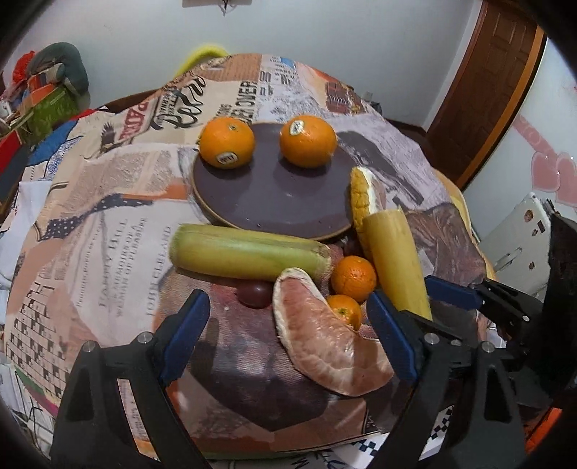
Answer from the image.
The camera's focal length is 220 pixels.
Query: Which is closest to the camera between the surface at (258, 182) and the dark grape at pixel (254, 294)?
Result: the dark grape at pixel (254, 294)
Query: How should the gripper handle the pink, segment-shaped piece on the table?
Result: Close the fingers gently around its sides and lift slowly, since it may be soft and could get squashed.
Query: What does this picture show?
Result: It shows a black robotic gripper reaching over fruit-like objects and a dark plate on a table with a patterned cloth.
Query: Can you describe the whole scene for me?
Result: A table covered with a patchwork-style patterned cloth holds a dark round plate with two orange fruits on it. In front of the plate are a long yellow-green piece, a pink segment-shaped piece, small orange balls, a dark round ball and some yellow pieces, with black gripper parts reaching in from the bottom and right. Behind the table are a pale wall, a brown door frame and some clutter on the left.
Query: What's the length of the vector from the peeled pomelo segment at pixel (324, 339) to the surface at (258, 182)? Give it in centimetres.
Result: around 17.2 centimeters
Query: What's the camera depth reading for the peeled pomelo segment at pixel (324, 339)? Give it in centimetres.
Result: around 11.9 centimeters
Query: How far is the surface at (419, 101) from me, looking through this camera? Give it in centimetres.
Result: around 162.4 centimeters
